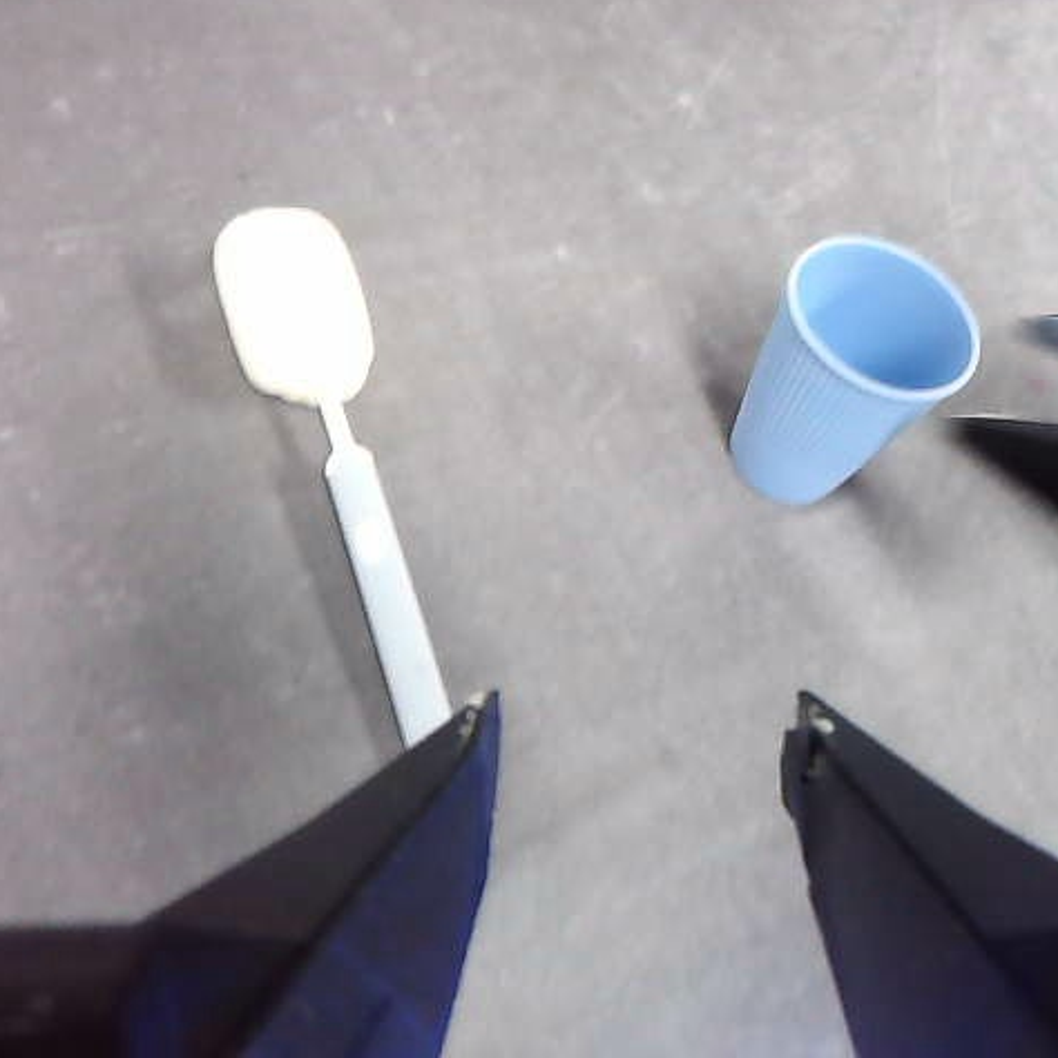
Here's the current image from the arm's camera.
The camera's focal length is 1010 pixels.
(1) What length does the cup @ column 869, row 342 have in cm? Round it. Number only.
Solution: 11
(2) Find the depth of the cup @ column 869, row 342. In cm, please. Round it. Number only.
Solution: 45
